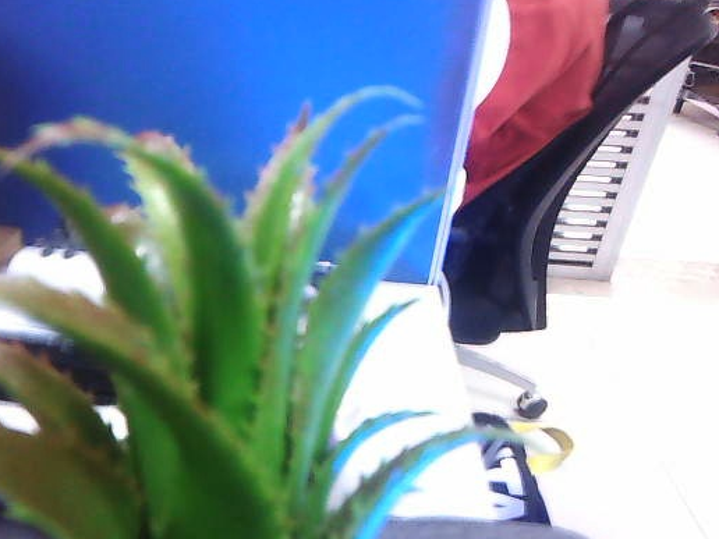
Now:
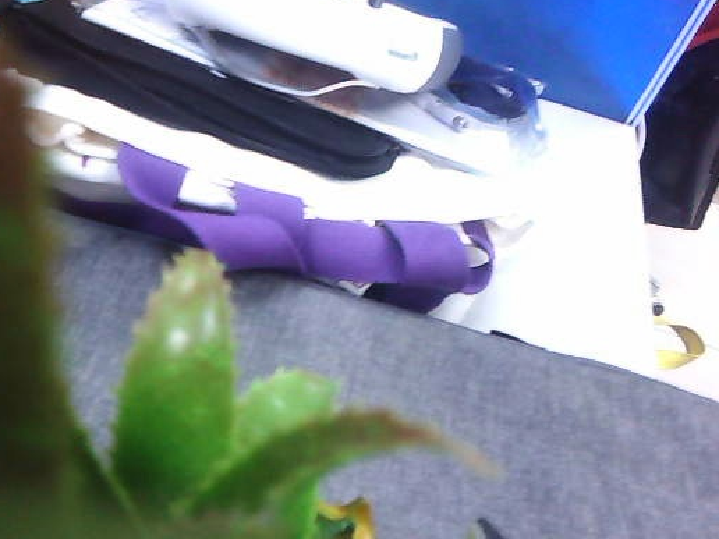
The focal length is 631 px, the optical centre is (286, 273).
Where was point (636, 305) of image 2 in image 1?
[464, 450]
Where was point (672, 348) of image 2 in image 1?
[548, 451]
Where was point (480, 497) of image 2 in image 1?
out of view
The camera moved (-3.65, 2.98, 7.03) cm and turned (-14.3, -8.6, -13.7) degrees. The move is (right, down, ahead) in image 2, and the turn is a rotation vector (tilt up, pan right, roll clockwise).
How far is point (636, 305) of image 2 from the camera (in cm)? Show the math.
Same point in image 1: (464, 450)
Lens distortion: small
Without the rotation = (464, 450) rotated by (14.3, 8.6, 13.7) degrees = (530, 342)
Shift in x = 530 − 636 = -106 px
Pixels from centre = 530 − 286 = 244 px
Depth = (focal length × move right − pixels from centre × move ahead) ÷ shift = (631 × (-3.65) − 244 × 7.03) ÷ (-106) = (-2303.15 − 1715.32) ÷ (-106) = -4018.47 ÷ (-106) = 37.9 cm
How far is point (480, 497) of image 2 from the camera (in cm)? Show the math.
Same point in image 1: out of view, so can't triangulate
Depth by eye ≈ 26.2 cm
